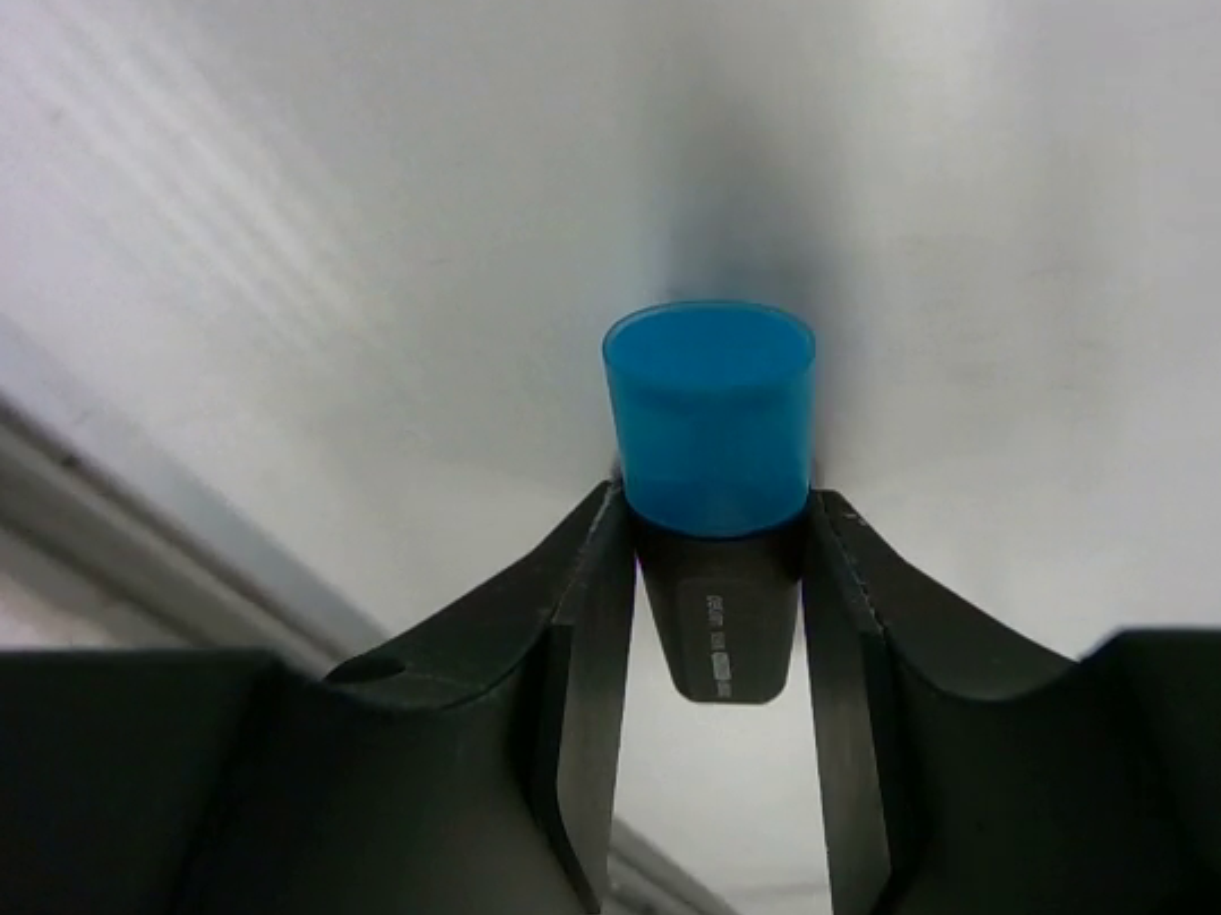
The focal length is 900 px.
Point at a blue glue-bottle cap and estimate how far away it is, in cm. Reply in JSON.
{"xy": [712, 379], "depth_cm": 11.1}
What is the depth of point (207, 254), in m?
0.115
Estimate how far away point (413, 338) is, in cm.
12.7
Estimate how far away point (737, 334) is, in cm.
11.7
